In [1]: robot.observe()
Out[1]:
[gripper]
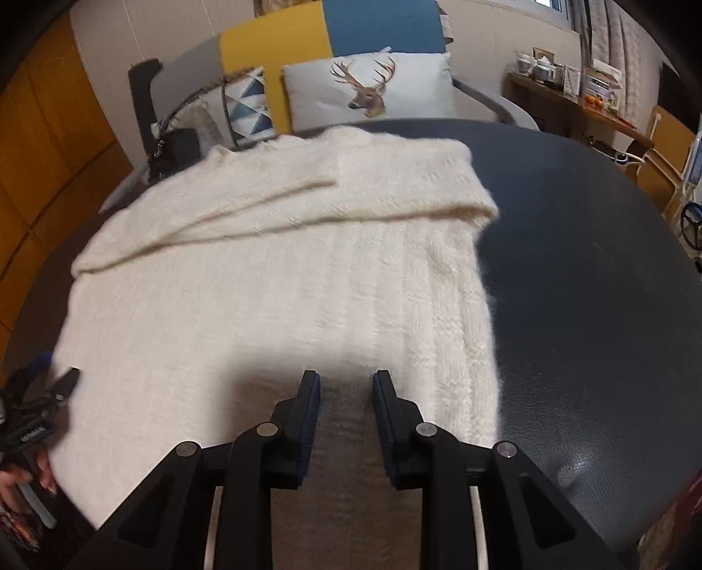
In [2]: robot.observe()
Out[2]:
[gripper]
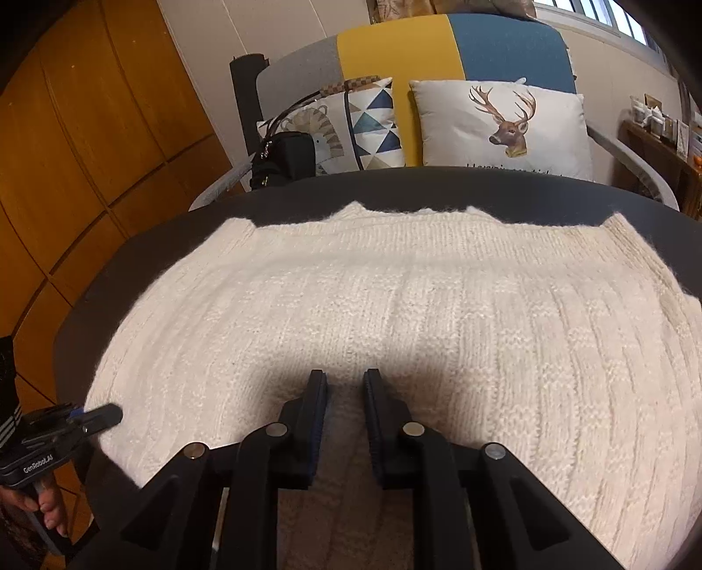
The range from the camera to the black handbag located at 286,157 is 64.8 centimeters.
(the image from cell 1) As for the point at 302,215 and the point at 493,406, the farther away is the point at 302,215.
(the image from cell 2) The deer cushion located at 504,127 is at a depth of 47.0 centimeters.
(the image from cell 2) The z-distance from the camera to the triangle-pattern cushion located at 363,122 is 61.6 centimeters.
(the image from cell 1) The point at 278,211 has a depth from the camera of 21.0 centimeters.
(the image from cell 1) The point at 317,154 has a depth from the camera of 23.6 centimeters.
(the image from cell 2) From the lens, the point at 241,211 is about 41.4 centimeters away.
